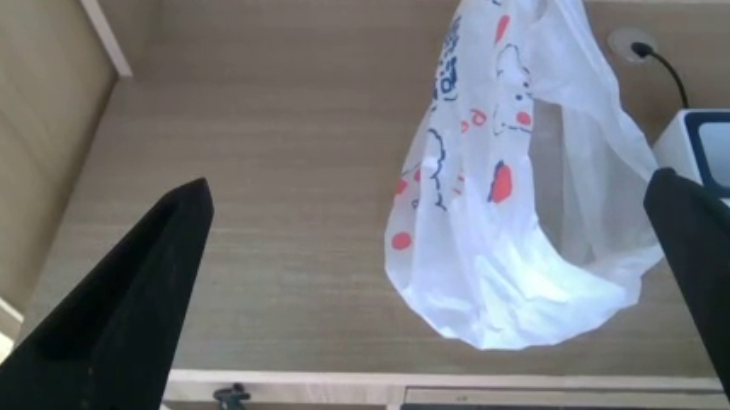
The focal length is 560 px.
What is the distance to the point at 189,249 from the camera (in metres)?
0.115

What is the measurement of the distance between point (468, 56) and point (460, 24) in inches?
2.09

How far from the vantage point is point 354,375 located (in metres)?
0.433

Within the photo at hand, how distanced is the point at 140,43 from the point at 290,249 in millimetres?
322

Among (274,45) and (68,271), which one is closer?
(68,271)

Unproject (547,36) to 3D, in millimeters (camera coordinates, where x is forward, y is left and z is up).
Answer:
(539, -171, 159)

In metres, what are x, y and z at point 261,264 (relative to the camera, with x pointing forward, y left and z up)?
(0.489, 0.091, -0.052)

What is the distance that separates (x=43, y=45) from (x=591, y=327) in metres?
0.519

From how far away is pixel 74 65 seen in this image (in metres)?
0.556

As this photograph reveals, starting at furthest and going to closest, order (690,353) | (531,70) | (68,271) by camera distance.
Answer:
(531,70) > (68,271) > (690,353)

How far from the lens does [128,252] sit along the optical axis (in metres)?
0.098

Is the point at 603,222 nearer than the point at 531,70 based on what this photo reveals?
Yes

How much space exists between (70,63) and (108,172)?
111 millimetres

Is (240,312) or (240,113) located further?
(240,113)

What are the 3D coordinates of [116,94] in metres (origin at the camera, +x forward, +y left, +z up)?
(0.609, 0.267, 0.118)

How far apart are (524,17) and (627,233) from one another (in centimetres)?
20.1

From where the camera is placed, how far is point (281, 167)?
1.804ft

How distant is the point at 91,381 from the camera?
7.7 cm

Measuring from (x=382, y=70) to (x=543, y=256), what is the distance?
0.342 meters

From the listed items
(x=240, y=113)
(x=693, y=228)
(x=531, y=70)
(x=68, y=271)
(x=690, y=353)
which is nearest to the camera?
(x=693, y=228)

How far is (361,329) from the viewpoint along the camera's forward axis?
0.454 meters

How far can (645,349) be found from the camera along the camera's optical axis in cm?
44.2

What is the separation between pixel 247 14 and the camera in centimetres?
68.4
